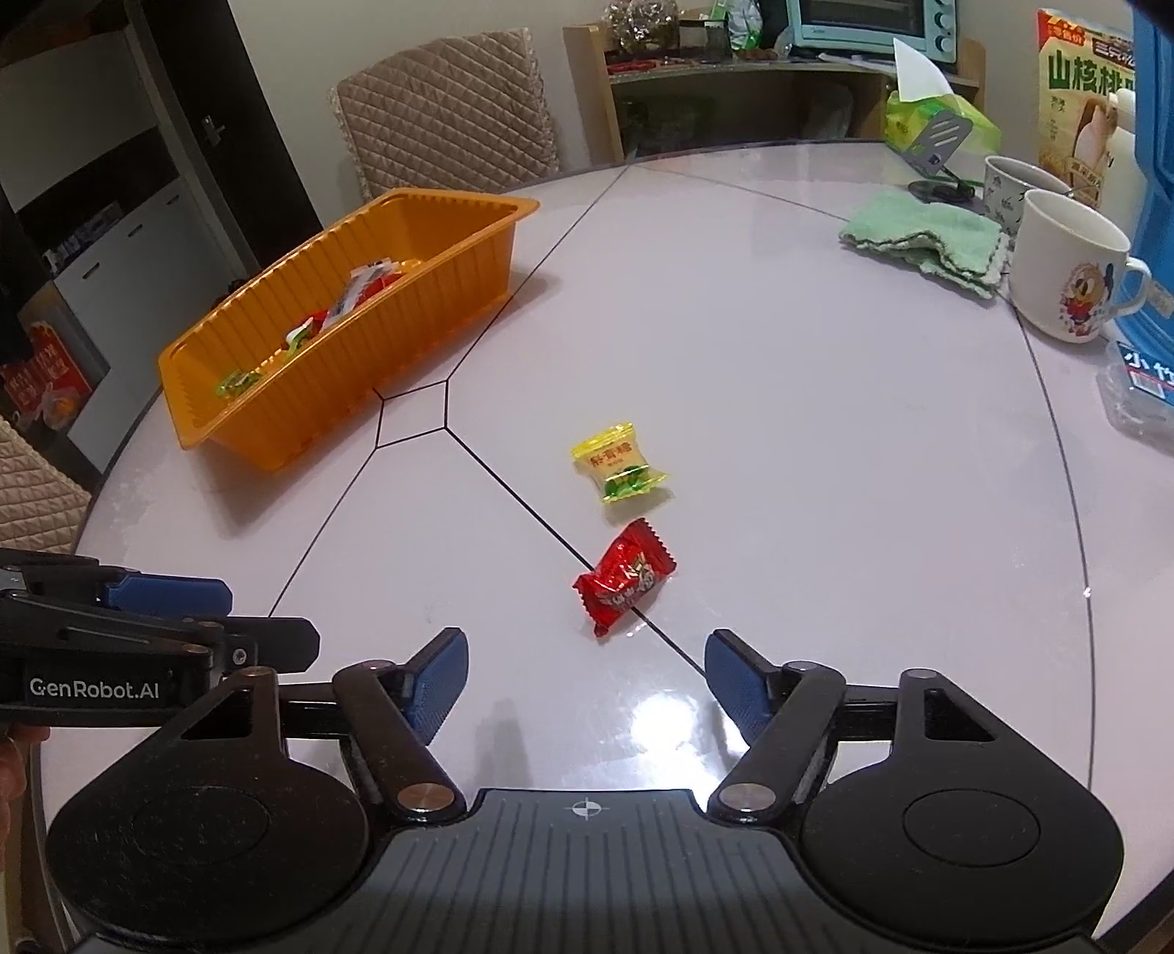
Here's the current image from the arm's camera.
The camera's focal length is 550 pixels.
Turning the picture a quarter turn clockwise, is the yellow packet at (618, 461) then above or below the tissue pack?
Above
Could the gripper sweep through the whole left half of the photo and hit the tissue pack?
No
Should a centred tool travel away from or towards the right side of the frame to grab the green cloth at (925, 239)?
Towards
